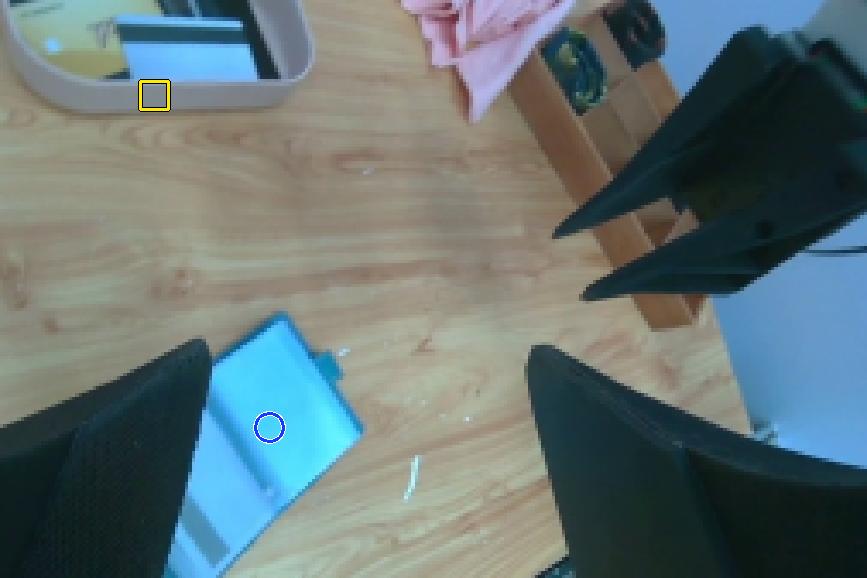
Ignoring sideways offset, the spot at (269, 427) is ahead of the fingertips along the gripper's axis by 6 centimetres.
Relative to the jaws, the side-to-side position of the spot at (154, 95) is 14 centimetres left.
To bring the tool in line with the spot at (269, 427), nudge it left.
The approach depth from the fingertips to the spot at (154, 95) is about 22 centimetres.
